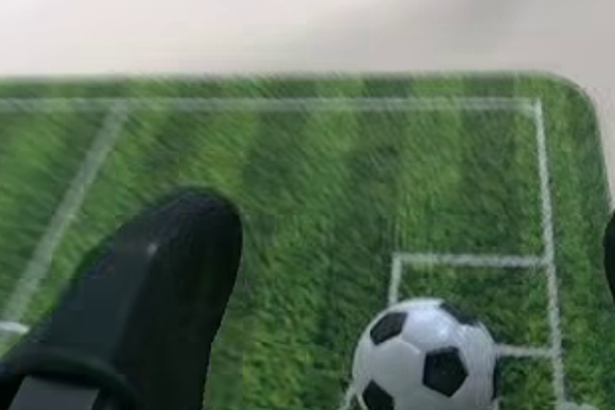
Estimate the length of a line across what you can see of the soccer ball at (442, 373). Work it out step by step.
Real size ≈ 2.3 cm
Edge pixels: (353, 373), (494, 373)
Size in pixels = 494 − 353 = 141 px
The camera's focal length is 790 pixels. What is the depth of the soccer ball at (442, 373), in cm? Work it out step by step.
Distance from the camera = focal length × real size ÷ size in pixels = 790 × 2.3 ÷ 141 = 12.9 cm
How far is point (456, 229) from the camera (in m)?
0.165
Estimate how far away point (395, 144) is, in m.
0.190
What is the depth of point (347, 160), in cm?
18.8
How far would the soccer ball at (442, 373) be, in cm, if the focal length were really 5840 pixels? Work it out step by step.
Distance from the camera = focal length × real size ÷ size in pixels = 5840 × 2.3 ÷ 141 = 95.3 cm
